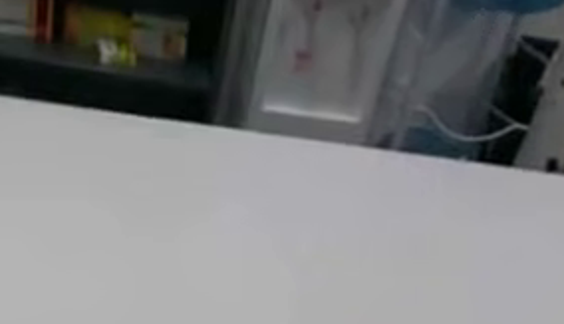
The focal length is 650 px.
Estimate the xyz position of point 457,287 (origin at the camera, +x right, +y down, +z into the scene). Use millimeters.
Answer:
(100, 72, 380)

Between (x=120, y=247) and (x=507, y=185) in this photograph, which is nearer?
(x=120, y=247)

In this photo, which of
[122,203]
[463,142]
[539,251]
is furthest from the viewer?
[463,142]

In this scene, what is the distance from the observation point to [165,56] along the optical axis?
5.556 feet

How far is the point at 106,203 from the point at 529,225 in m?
0.295

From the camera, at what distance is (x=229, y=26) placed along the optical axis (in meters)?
1.697

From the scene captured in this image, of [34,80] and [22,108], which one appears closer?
[22,108]

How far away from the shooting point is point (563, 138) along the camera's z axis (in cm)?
213.3

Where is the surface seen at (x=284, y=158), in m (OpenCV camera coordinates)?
(0.001, -0.002, 0.486)

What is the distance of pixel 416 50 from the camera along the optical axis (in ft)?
6.194

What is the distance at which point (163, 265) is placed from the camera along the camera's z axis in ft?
1.099

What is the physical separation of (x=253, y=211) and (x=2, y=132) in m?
0.177

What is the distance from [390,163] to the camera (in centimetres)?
51.8

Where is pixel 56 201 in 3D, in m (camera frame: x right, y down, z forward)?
(-0.130, 0.023, 0.365)

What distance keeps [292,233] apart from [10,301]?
17.0 cm

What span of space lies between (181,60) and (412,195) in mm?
1312

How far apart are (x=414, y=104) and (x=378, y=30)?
0.526m

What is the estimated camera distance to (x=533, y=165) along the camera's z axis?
2140 millimetres

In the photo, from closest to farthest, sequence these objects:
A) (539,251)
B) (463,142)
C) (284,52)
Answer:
(539,251)
(284,52)
(463,142)

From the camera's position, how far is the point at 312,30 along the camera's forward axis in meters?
1.505

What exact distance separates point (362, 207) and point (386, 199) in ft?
0.084

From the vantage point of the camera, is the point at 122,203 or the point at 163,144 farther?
the point at 163,144

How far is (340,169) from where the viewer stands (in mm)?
490
